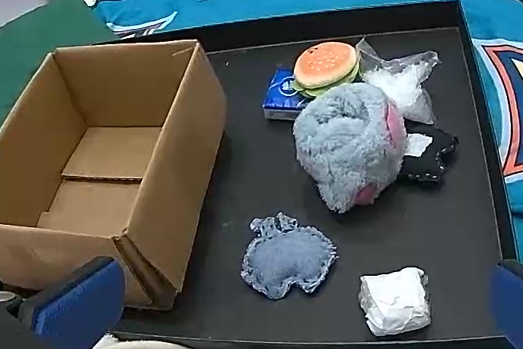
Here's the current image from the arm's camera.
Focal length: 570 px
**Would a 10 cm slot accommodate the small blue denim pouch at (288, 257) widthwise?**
Yes

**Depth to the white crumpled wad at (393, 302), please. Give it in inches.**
~13.5 in

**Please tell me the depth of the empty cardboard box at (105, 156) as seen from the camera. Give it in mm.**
~499 mm

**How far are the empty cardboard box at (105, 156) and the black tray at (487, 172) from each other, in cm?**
~33.4 cm

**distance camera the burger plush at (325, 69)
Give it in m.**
~0.469 m

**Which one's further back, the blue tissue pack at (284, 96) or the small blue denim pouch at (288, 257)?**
The blue tissue pack

